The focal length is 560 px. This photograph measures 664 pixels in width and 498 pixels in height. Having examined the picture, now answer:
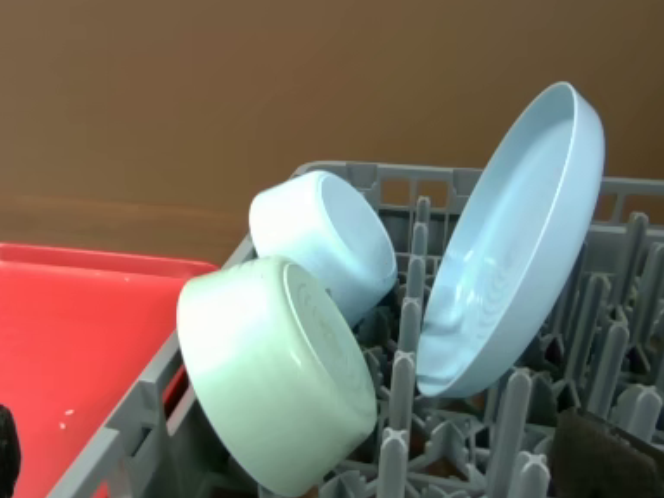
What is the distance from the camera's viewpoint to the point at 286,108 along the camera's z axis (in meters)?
0.605

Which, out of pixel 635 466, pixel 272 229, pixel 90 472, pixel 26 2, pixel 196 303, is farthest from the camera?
pixel 26 2

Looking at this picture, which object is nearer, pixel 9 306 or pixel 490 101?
pixel 9 306

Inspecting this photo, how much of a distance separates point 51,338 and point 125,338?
6.0 cm

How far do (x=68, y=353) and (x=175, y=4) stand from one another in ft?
1.248

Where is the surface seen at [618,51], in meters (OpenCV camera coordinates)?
(0.261, -0.182, 0.529)

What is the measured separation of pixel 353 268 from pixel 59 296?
0.939 ft

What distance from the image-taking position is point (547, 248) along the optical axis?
23.7 cm

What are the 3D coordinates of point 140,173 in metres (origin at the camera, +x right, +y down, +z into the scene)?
(-0.237, -0.093, 0.674)

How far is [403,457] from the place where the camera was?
0.234 m

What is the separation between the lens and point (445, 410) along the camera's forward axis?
362 millimetres

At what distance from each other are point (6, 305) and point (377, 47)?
0.425 m

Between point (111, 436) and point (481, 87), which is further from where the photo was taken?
point (481, 87)

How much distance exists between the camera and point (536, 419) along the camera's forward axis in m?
0.358

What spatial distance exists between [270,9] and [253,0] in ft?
0.066

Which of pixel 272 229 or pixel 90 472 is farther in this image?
pixel 272 229

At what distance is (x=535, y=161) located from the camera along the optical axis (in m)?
0.370

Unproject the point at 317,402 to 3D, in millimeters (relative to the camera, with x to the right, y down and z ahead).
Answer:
(-7, 63, 234)

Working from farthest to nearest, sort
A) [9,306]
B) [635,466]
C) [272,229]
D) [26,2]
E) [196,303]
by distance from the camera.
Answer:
1. [26,2]
2. [9,306]
3. [272,229]
4. [196,303]
5. [635,466]

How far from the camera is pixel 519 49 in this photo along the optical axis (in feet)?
1.777

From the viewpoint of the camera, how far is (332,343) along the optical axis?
27.0 centimetres

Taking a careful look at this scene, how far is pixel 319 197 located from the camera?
362 mm

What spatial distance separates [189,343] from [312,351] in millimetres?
53
